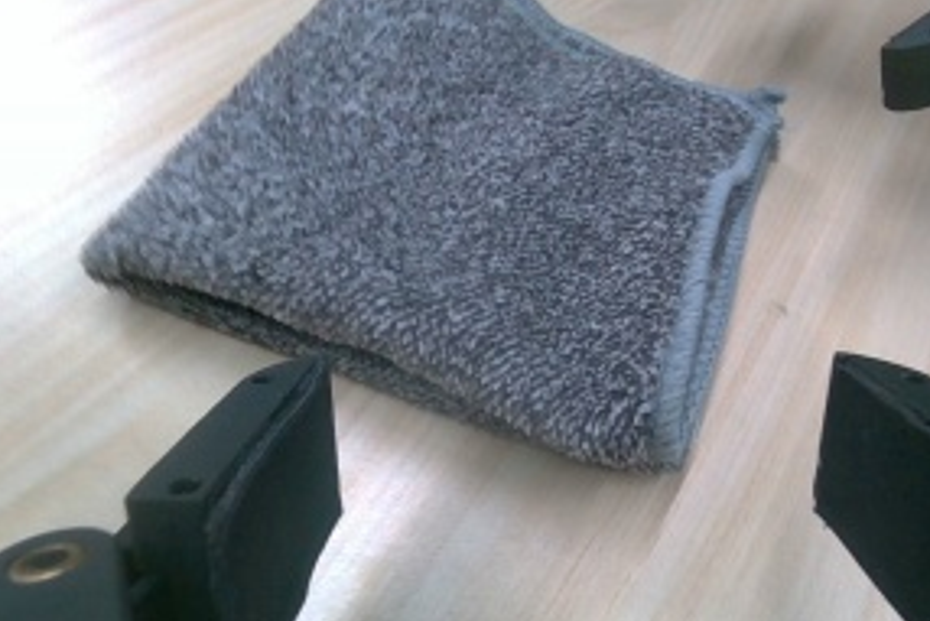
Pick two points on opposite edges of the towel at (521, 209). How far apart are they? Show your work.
Real span ~ 13.5 cm
Edges: (226, 100), (732, 288)
Apparent span = sqrt((732 - 226)**2 + (288 - 100)**2) = 540 px
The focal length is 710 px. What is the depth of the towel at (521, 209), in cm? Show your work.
Depth = focal length * real span / apparent span = 710 * 13.5 / 540 = 17.8 cm
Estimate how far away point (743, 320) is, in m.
0.19
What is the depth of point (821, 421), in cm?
17.8
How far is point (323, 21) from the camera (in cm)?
19.8
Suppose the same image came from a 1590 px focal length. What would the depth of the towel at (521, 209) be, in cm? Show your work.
Depth = focal length * real span / apparent span = 1590 * 13.5 / 540 = 39.8 cm
